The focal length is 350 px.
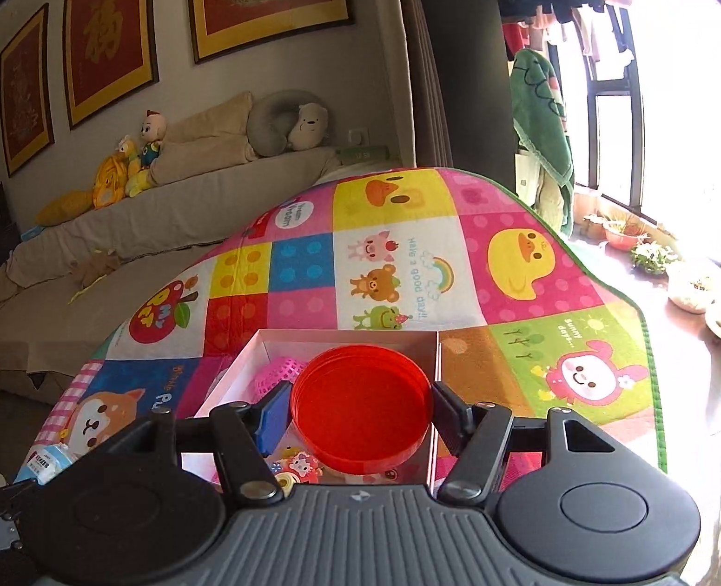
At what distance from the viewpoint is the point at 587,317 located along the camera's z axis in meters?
0.420

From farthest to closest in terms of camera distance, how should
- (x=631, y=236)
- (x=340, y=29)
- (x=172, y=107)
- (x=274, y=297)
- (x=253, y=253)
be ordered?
(x=631, y=236)
(x=172, y=107)
(x=340, y=29)
(x=253, y=253)
(x=274, y=297)

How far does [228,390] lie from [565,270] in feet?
1.666

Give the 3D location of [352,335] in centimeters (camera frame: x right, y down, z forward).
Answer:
(-0.9, 4.4, 35.5)

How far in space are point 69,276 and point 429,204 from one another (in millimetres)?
1793

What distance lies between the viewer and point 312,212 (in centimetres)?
58.9

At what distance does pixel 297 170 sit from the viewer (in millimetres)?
1161

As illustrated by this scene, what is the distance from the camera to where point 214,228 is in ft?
4.062

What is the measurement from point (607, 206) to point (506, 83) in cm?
195.6

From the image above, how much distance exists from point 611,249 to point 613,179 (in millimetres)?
903

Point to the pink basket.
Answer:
(277,375)

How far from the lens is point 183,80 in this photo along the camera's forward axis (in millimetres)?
1196

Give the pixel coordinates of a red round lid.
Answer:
(361, 409)

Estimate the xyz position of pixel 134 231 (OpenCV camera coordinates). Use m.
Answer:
(-0.997, -0.279, 1.279)

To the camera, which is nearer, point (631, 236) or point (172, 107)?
point (172, 107)

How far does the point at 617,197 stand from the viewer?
2.264m

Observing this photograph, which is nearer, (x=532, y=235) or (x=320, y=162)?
(x=532, y=235)

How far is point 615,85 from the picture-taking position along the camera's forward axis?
175.9 cm

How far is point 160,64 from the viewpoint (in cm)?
115.5
